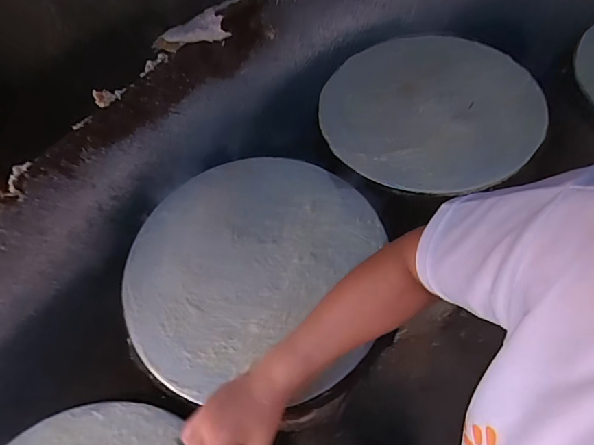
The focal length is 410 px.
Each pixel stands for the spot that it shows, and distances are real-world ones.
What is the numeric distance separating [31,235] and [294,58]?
0.586m

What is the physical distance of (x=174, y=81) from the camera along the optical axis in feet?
2.232

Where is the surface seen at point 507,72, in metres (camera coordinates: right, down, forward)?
(0.376, -0.269, 0.728)

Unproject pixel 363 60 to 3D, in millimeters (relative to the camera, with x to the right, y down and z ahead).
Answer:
(131, -317, 798)

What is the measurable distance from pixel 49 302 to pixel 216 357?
35.9 cm

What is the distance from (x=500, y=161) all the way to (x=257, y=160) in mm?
386

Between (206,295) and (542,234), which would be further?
(206,295)

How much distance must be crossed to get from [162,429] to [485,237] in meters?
0.427

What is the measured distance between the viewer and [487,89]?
69.6 centimetres

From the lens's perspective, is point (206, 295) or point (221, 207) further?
point (221, 207)

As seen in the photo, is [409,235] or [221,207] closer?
[409,235]

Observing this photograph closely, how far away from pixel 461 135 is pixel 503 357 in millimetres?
476

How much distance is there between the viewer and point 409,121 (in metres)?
0.689

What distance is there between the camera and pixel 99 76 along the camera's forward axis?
44.00 inches

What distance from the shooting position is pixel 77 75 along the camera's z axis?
1.120 meters

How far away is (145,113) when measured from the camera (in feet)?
2.169

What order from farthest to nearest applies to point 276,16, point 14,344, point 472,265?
point 276,16
point 14,344
point 472,265

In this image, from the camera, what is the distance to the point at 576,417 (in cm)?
22.3

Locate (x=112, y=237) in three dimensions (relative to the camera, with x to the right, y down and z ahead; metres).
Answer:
(-0.334, 0.028, 0.741)

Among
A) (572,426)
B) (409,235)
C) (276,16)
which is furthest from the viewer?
(276,16)

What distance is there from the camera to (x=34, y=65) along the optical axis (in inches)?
42.79

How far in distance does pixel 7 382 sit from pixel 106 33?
78.4 cm

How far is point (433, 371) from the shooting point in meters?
1.242
